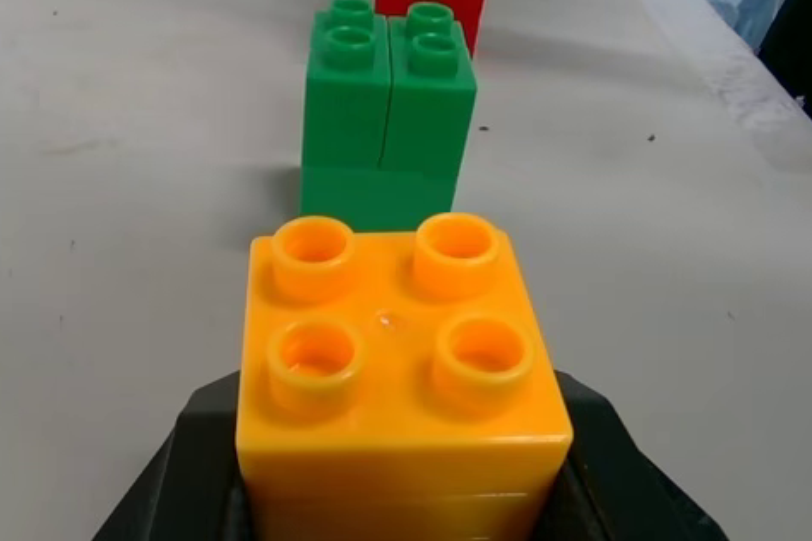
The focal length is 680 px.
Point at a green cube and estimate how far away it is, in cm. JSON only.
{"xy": [350, 45], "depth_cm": 11.9}
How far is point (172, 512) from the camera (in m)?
0.06
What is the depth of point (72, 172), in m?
0.15
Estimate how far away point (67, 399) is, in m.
0.11
